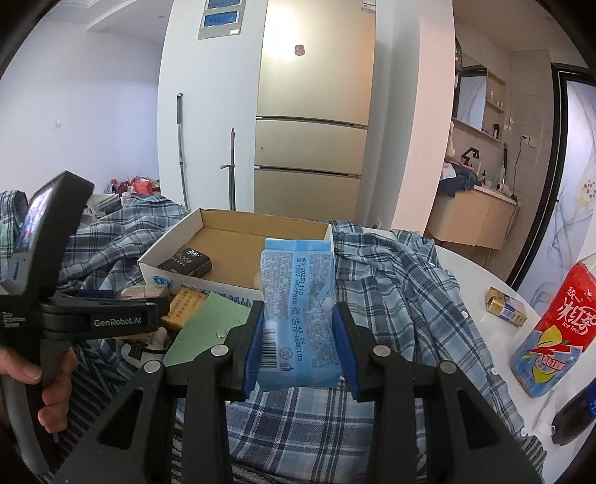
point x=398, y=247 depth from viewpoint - 32.1 cm
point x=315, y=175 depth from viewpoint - 104.6 cm
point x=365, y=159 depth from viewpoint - 148.5 cm
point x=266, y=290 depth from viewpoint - 11.4 cm
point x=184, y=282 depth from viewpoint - 23.6 cm
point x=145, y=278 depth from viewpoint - 24.6 cm
